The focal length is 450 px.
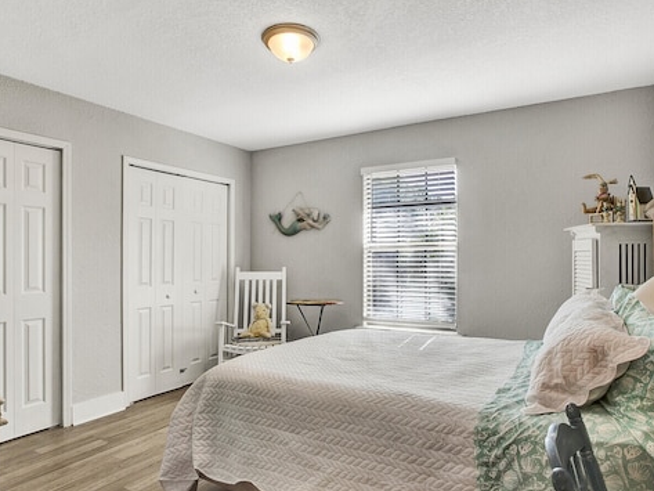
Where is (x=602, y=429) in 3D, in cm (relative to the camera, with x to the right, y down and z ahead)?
(92, 61, 145)

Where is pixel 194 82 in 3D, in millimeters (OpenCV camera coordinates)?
(-941, -1158, 3271)

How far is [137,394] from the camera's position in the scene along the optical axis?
4031mm

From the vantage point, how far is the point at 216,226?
4855mm

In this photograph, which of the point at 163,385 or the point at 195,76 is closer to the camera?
the point at 195,76

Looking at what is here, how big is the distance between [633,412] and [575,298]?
1.06 metres

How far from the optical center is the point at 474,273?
152 inches

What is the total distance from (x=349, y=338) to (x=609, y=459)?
1.93m

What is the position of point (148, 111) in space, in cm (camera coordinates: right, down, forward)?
(-151, -113, 390)

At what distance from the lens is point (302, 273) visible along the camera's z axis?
4.88 metres

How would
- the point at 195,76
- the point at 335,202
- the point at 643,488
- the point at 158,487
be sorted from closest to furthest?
the point at 643,488
the point at 158,487
the point at 195,76
the point at 335,202

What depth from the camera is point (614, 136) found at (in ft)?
11.1

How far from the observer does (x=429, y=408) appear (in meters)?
1.75

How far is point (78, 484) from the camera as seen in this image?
2.52 metres

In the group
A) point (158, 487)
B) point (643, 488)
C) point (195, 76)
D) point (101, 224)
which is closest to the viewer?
point (643, 488)

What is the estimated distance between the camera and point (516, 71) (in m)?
3.03

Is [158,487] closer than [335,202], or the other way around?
[158,487]

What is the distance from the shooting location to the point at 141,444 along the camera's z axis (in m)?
3.08

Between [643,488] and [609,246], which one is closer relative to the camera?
[643,488]

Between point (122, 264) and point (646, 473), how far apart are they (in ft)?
12.4

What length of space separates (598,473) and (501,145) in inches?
126

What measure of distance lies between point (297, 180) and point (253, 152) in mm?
757

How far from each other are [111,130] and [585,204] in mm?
3881
